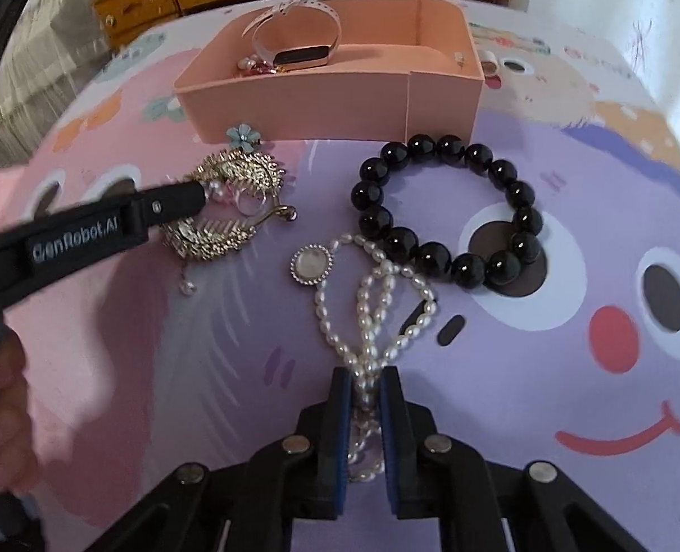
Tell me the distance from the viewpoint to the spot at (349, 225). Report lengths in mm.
Somewhere near 164 millimeters.
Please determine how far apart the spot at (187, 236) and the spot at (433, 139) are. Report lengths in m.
It comes to 0.138 meters.
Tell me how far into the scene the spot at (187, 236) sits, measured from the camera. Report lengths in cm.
Depth: 16.6 centimeters.
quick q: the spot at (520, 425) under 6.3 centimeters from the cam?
no
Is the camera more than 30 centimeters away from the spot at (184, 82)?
no
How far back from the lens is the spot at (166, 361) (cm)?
I'd estimate 14.5 centimeters.
